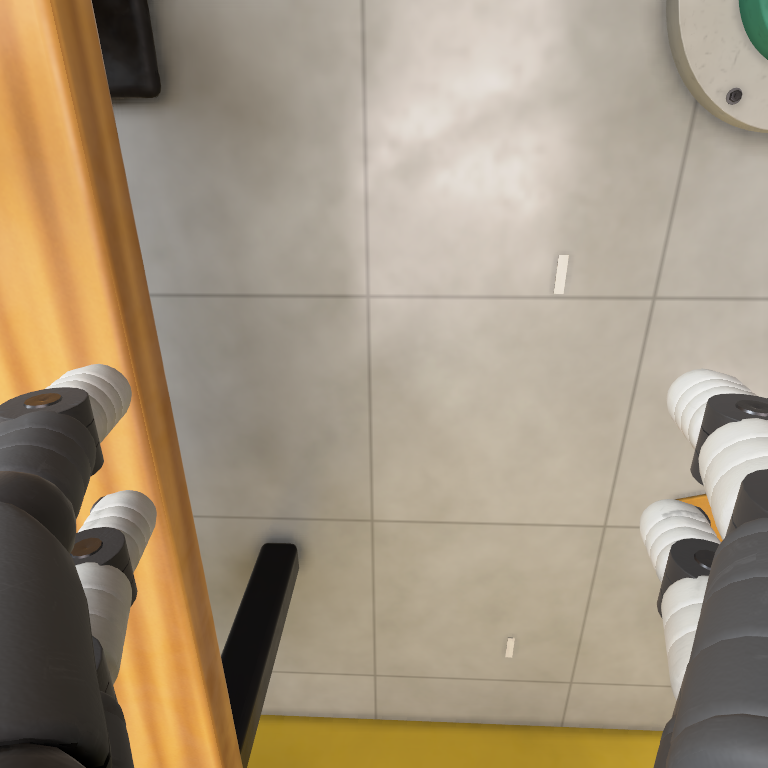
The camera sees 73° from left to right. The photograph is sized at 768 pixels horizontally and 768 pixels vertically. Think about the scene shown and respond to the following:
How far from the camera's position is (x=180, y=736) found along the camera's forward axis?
507mm

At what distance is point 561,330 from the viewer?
1.115 metres

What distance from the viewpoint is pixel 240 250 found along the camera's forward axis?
3.525 feet

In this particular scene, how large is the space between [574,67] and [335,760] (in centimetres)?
189.7

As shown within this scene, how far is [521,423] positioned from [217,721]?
888 millimetres

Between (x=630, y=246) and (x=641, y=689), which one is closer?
(x=630, y=246)

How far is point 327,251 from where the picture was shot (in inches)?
42.02

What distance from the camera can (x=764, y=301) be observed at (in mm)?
1071

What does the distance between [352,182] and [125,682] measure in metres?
0.875

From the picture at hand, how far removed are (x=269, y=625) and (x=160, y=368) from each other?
3.078 feet

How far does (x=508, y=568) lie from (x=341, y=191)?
41.24 inches

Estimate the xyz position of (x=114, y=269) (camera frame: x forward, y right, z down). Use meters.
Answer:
(0.323, -0.169, -0.072)

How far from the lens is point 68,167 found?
29.3cm

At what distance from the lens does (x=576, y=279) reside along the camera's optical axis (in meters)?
1.069

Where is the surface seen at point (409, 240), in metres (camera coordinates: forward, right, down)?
(1.051, 0.052, -0.293)

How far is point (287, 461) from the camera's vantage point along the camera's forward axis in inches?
50.63

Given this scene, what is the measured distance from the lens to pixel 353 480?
1.301m

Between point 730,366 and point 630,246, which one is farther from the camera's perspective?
point 730,366

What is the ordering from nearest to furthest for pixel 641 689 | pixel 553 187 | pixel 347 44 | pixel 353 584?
1. pixel 347 44
2. pixel 553 187
3. pixel 353 584
4. pixel 641 689

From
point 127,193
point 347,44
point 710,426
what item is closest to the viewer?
point 710,426

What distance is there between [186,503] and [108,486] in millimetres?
68

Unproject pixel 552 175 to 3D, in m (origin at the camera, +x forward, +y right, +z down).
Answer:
(0.989, 0.323, -0.400)

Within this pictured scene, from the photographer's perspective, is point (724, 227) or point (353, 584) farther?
point (353, 584)
